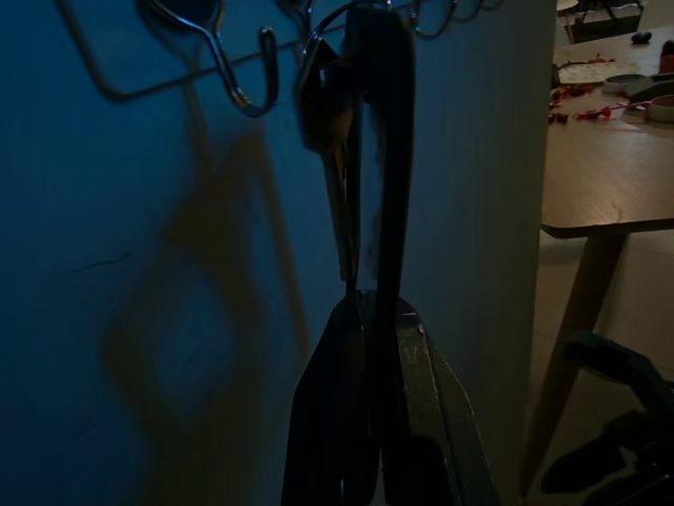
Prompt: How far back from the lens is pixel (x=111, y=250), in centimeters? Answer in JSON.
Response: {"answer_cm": 9.9}

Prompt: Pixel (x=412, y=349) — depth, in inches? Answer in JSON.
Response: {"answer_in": 3.1}

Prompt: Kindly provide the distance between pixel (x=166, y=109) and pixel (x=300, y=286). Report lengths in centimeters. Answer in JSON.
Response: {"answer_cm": 7.9}

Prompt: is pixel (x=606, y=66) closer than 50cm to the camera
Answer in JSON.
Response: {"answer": false}

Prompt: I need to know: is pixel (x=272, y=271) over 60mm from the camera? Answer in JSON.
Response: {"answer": true}

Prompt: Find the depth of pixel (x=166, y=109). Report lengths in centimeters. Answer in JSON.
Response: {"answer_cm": 10.2}

